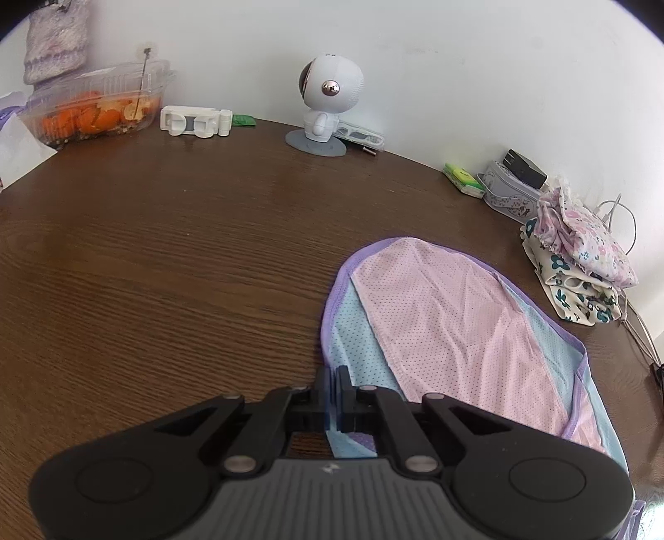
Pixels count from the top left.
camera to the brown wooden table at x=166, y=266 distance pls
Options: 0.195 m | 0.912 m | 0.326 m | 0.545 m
0.195 m
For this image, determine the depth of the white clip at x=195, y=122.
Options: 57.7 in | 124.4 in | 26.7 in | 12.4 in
12.4 in
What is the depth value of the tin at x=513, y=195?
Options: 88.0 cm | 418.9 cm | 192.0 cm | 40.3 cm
40.3 cm
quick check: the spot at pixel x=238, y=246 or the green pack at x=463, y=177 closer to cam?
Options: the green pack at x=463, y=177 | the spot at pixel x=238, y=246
the spot at pixel x=238, y=246
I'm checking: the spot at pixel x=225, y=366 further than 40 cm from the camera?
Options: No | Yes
No
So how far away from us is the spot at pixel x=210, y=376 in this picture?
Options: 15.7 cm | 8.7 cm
15.7 cm
